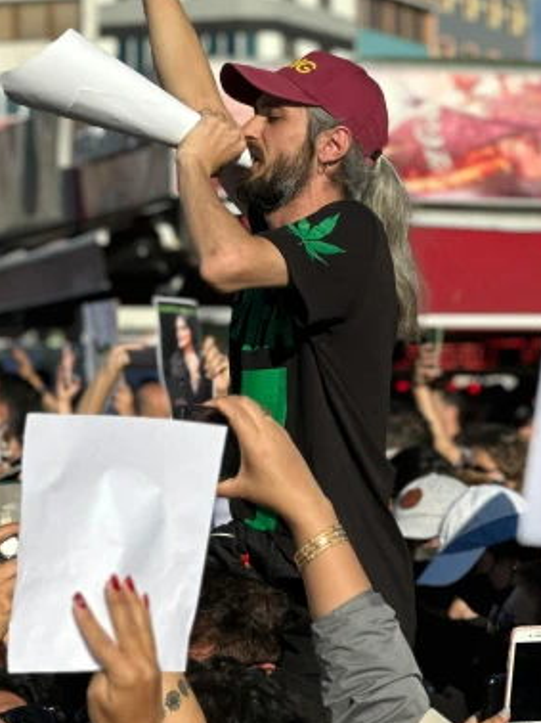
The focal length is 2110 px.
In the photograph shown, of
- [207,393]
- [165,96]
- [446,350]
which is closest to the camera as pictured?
[165,96]

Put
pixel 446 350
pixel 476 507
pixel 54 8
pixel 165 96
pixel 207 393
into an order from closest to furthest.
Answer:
pixel 165 96
pixel 476 507
pixel 207 393
pixel 446 350
pixel 54 8

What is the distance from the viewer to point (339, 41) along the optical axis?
260 feet

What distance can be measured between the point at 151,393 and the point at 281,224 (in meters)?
4.71

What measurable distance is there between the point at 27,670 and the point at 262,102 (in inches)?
72.7

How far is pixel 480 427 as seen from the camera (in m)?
9.19

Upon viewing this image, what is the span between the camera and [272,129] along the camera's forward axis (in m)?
3.93

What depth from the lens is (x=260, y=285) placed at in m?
3.58

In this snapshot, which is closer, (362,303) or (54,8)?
(362,303)

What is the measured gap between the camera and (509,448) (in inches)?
309

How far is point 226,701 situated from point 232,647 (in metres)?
0.62

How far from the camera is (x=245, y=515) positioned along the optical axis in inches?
159

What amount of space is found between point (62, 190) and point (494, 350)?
6910 millimetres

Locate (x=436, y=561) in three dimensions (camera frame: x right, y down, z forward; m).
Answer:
(0.49, 0.59, 6.25)

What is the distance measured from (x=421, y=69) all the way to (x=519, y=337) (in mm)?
3932

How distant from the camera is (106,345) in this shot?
1194cm

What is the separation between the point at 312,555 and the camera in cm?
279

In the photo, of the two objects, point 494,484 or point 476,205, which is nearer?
point 494,484

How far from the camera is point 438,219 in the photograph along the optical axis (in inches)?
943

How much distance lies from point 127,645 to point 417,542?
455cm

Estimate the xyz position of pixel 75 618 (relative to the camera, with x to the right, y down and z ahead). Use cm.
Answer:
(-22, 29, 235)

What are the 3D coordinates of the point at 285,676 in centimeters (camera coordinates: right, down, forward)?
(3, 55, 371)

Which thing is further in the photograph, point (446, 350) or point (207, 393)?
point (446, 350)
